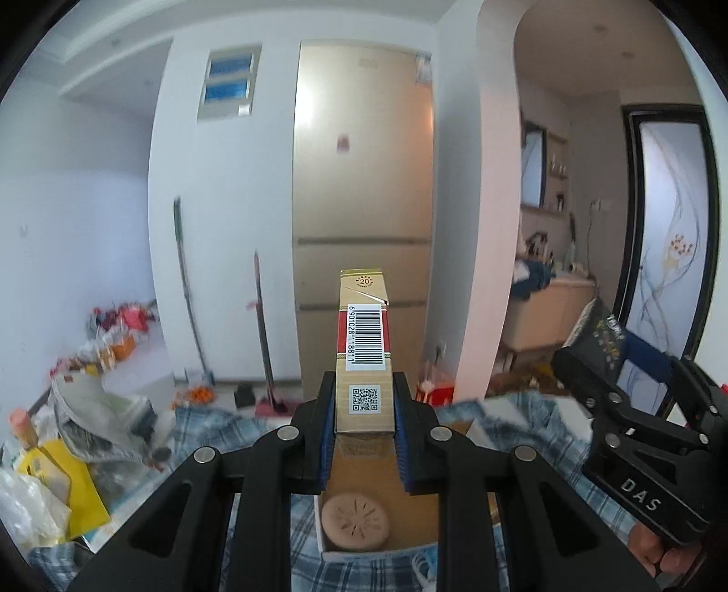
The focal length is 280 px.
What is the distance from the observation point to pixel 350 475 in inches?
13.08

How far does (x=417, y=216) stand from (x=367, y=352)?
3.156 ft

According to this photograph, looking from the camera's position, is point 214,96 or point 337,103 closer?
point 337,103

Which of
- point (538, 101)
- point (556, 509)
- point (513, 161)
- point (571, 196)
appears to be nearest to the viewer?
point (556, 509)

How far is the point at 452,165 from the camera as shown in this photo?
1268mm

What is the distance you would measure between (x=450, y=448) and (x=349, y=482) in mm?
319

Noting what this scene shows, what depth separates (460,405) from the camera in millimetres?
486

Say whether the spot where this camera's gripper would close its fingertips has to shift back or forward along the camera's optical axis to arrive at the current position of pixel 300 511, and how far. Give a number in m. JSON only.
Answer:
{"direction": "forward", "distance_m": 0.141}

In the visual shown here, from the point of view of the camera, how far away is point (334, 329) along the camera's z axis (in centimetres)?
107.5

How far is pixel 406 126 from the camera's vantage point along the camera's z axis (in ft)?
2.835

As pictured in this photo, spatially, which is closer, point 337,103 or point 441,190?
point 337,103

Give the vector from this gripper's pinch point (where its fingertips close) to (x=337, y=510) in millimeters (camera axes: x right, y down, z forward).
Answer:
(-28, 188, 117)

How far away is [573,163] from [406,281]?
1809 mm

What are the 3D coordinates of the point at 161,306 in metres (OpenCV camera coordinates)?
(-1.237, -0.003, 1.389)

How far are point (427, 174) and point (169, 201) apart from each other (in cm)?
135.4

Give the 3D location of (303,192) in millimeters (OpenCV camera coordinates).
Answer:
(-207, -393, 891)

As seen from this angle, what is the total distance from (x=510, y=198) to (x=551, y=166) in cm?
88.9

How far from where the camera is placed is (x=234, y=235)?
135.0cm

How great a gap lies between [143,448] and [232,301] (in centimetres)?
127.8

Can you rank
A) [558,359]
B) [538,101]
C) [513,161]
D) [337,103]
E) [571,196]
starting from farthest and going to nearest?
[571,196] > [538,101] > [513,161] > [337,103] > [558,359]

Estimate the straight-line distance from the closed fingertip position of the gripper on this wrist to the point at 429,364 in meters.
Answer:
1.493

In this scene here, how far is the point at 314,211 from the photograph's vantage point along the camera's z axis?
0.919 m

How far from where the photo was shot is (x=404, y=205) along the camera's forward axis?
3.162 ft

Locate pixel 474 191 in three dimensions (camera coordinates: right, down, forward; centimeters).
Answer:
(50.1, -52.6, 112.1)

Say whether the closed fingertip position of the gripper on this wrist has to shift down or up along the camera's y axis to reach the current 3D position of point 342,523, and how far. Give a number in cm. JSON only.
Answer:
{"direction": "down", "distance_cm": 19.6}

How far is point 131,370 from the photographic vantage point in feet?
5.287

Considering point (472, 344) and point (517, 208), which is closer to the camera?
point (517, 208)
